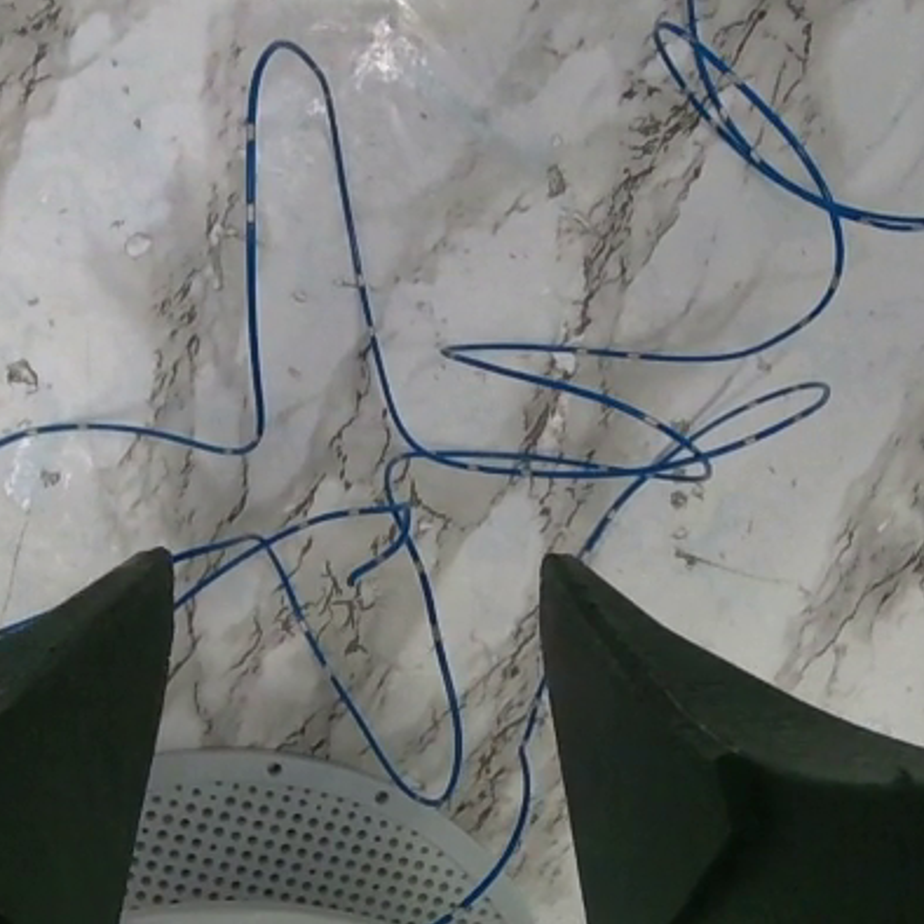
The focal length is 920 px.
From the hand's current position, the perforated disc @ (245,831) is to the left.
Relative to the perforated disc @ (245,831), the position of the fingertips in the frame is higher.
